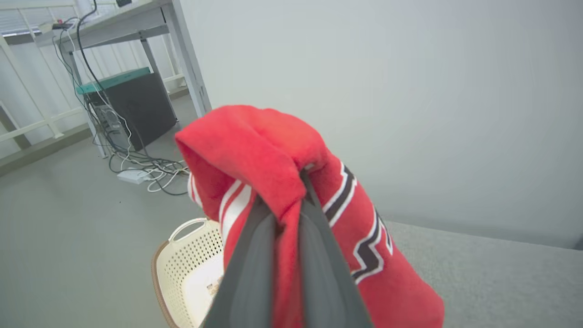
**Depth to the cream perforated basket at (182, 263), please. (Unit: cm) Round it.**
Around 62 cm

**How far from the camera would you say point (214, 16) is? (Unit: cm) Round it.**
Around 53 cm

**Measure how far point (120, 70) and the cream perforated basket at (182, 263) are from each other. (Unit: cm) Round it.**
Around 256 cm

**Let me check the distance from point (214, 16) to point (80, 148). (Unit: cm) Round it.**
Around 212 cm

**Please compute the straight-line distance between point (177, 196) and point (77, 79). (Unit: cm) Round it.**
Around 94 cm

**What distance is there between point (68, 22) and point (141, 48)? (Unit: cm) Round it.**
Around 173 cm

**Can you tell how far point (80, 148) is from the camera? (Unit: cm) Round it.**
Around 185 cm

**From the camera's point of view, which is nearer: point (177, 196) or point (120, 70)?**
Point (177, 196)

